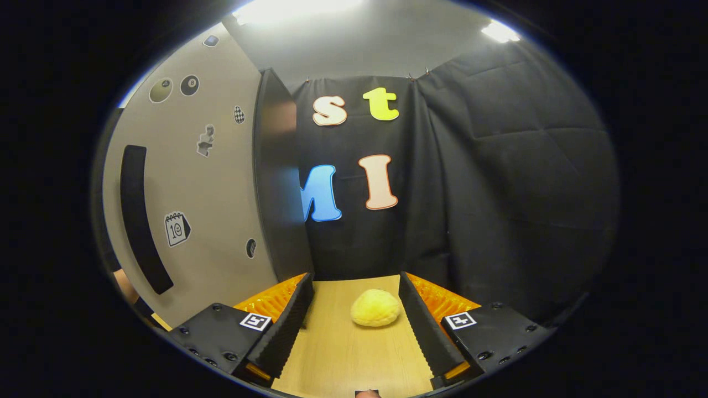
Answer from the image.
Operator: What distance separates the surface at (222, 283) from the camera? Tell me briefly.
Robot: Relative to the camera, the surface at (222, 283) sits at a depth of 19.0 cm.
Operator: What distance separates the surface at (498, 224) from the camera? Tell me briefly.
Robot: Relative to the camera, the surface at (498, 224) sits at a depth of 50.4 cm.
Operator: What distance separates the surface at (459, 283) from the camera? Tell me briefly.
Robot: Relative to the camera, the surface at (459, 283) sits at a depth of 66.0 cm.
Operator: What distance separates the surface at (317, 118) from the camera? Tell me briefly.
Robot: Relative to the camera, the surface at (317, 118) sits at a depth of 80.0 cm.
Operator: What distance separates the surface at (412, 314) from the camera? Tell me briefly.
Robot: Relative to the camera, the surface at (412, 314) sits at a depth of 9.7 cm.
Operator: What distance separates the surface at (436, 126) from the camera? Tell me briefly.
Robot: Relative to the camera, the surface at (436, 126) sits at a depth of 70.3 cm.
